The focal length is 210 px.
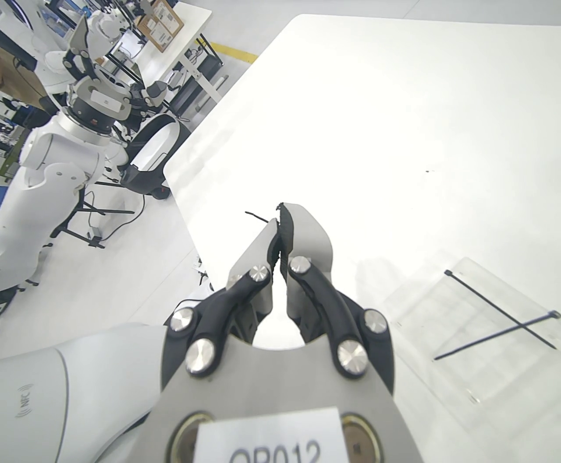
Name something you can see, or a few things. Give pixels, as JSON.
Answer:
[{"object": "shallow clear plastic tray", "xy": [438, 315]}, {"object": "thin black plastic zip tie", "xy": [257, 216]}]

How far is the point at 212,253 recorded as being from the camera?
380 millimetres

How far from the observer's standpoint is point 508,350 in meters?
0.176

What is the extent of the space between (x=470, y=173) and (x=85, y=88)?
57.6cm

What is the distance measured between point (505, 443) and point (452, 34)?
1.634 feet

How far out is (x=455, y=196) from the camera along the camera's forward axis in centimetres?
23.3

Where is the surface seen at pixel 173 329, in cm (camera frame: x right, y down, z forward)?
(-4.2, 4.1, 7.3)

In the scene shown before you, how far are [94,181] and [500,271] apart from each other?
65.9 centimetres

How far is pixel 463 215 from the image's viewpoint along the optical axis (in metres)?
0.225

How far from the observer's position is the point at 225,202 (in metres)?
0.413

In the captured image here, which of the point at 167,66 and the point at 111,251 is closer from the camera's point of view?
the point at 167,66

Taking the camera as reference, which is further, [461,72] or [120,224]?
[120,224]

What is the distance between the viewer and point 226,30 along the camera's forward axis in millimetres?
2273

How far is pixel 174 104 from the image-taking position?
2282 millimetres

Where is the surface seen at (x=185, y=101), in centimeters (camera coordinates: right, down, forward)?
(-111.1, -133.0, 217.5)

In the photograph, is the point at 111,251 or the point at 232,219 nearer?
the point at 232,219

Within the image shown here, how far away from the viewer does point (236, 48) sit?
2034mm

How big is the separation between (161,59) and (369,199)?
162.7 cm
